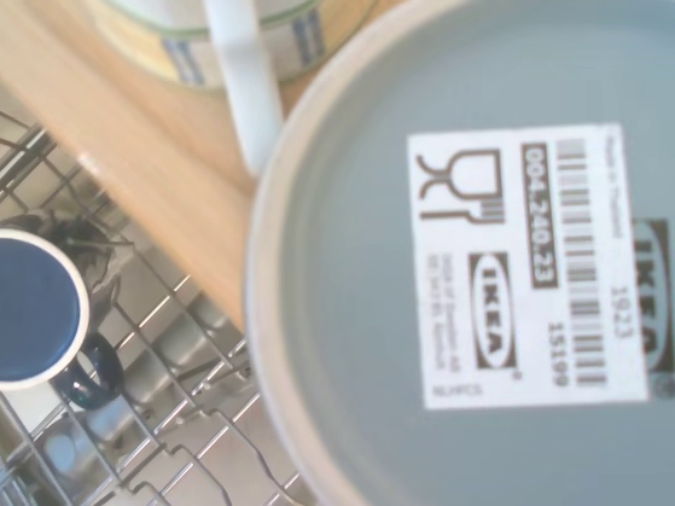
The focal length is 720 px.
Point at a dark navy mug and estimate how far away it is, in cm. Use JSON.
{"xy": [5, 310], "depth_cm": 37.6}
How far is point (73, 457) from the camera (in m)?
0.454
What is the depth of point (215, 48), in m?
0.154
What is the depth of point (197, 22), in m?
0.146
